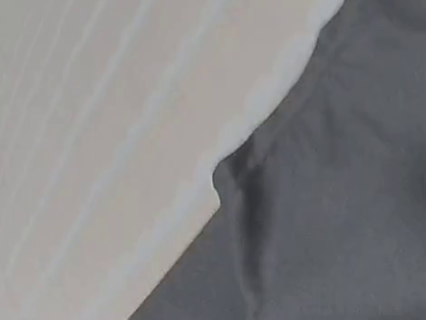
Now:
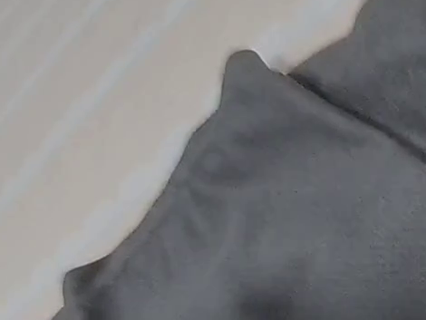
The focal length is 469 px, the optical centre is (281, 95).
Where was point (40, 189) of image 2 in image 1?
[167, 122]
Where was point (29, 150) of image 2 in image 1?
[147, 92]
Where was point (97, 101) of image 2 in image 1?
[205, 34]
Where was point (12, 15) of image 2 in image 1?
out of view
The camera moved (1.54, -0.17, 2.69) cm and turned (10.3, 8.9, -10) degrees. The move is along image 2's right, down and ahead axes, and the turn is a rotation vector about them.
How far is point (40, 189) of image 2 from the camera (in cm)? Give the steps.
In image 1: (167, 122)
Lens distortion: too large to triangulate
Depth: about 25.9 cm
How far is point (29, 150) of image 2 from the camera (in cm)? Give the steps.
In image 1: (147, 92)
Lens distortion: too large to triangulate
Depth: about 28.7 cm
